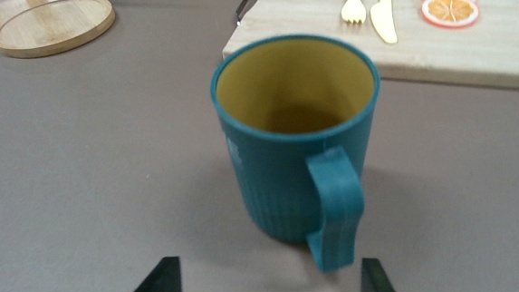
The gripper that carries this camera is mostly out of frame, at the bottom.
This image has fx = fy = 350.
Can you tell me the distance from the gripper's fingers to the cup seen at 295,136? 0.071m.
